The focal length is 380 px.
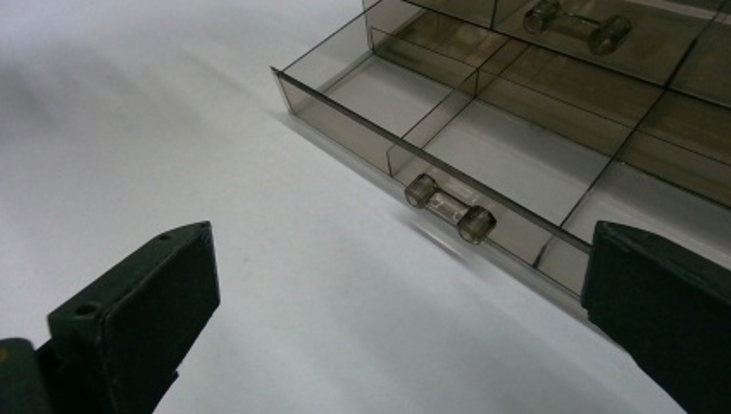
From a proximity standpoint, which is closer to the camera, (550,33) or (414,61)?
(550,33)

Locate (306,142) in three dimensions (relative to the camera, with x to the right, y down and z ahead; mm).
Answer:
(-30, -33, 194)

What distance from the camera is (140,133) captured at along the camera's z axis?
21.6 cm

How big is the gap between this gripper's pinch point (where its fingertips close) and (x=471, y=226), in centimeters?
3.5

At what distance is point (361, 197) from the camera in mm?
168

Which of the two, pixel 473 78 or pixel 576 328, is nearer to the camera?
pixel 576 328

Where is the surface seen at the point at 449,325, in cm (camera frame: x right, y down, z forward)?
(2.9, 4.1, 13.0)

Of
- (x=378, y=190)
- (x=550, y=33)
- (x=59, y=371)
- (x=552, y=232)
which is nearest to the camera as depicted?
(x=59, y=371)

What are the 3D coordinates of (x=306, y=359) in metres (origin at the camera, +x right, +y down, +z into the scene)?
(-0.020, 0.053, 0.130)

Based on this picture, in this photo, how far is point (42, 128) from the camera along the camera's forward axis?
9.13 inches

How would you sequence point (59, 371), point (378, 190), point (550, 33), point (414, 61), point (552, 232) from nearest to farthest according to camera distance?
point (59, 371) → point (552, 232) → point (550, 33) → point (378, 190) → point (414, 61)

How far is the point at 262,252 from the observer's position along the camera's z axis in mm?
158

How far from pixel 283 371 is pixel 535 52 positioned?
6.31 inches

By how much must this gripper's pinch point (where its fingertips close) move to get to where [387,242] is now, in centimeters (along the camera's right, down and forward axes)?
(0.0, 0.8, 4.1)

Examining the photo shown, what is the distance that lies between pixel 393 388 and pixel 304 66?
0.165 meters

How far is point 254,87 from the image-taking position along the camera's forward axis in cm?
22.9

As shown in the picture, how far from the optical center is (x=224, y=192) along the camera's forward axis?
180mm

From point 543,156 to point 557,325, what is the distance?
0.077 metres

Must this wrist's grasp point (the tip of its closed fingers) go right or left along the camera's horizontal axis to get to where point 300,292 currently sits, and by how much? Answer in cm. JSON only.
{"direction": "left", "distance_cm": 3.4}

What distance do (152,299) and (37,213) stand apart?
0.597ft

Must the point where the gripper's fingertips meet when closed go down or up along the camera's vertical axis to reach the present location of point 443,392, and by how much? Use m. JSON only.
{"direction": "down", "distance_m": 0.052}

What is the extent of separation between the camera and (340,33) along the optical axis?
21.0 centimetres

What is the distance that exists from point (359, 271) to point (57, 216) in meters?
0.158

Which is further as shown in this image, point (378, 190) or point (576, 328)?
point (378, 190)

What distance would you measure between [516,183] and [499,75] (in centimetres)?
5.5

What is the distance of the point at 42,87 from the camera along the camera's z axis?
262 millimetres

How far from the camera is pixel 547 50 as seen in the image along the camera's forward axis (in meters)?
0.153
